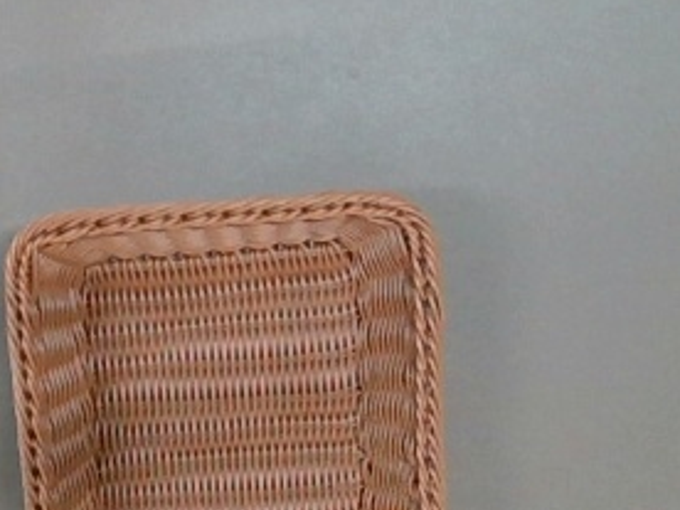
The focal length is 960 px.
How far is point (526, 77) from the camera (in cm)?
57.7
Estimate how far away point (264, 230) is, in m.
0.562
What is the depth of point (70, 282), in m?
0.583
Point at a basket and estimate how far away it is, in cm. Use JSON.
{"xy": [230, 363], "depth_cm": 59.8}
